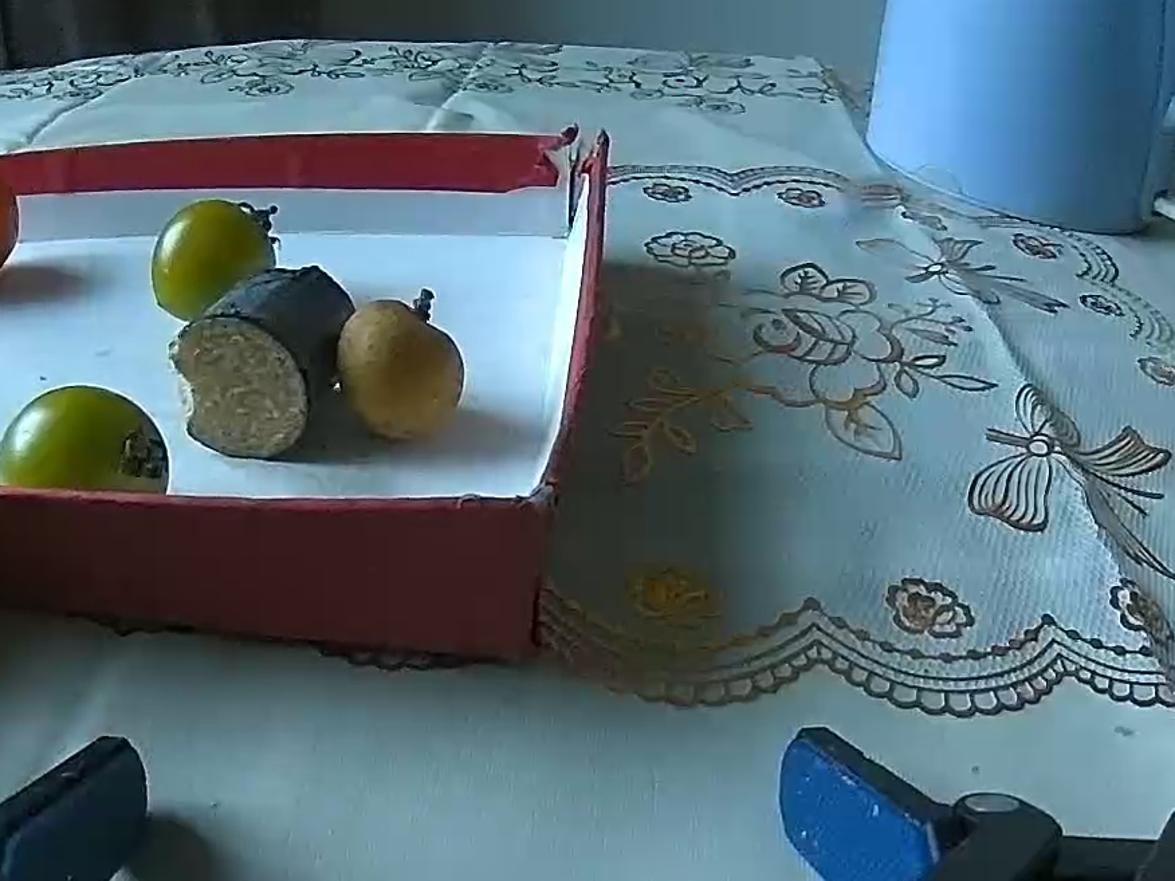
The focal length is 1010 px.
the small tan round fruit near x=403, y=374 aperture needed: 3 cm
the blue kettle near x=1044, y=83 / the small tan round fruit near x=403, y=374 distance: 31 cm
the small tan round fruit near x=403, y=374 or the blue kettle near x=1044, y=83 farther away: the blue kettle
